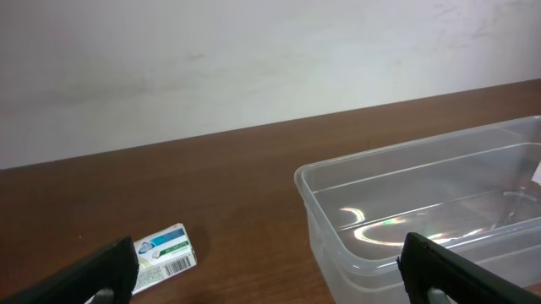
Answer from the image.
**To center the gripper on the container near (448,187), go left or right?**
The container near (448,187)? right.

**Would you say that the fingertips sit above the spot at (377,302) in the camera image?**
Yes.

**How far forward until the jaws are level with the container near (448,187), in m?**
Roughly 0.213 metres.

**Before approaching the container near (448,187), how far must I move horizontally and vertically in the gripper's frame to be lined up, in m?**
Move 0.218 metres right and 0.113 metres down.

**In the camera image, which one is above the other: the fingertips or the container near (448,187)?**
In the camera image, the container near (448,187) is above the fingertips.

